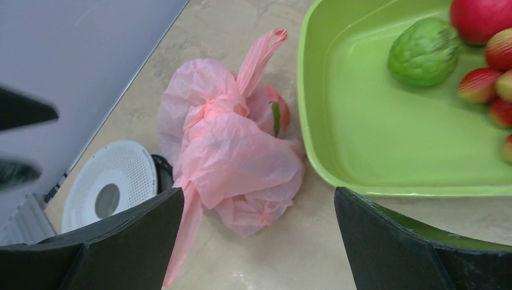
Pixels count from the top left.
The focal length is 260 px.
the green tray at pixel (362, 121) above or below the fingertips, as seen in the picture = above
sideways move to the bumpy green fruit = right 17.6 cm
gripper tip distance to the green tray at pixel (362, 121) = 24.6 cm
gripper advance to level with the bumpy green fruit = 17.8 cm
